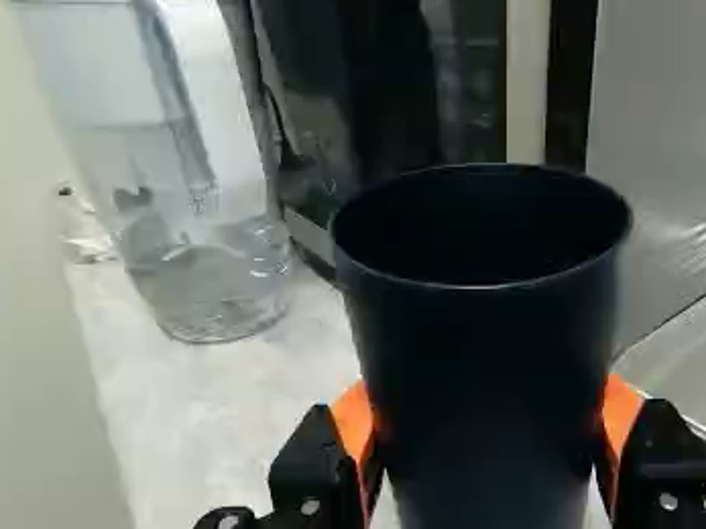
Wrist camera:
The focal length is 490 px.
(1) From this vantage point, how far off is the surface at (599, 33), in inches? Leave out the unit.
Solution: 7.3
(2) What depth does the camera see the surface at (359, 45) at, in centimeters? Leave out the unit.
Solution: 30.9
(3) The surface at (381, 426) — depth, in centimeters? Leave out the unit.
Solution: 13.0
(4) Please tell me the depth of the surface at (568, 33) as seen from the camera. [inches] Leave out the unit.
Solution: 7.1
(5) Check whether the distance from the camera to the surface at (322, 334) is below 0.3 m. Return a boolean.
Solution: false
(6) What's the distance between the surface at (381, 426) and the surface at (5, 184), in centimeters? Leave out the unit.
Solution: 70.5
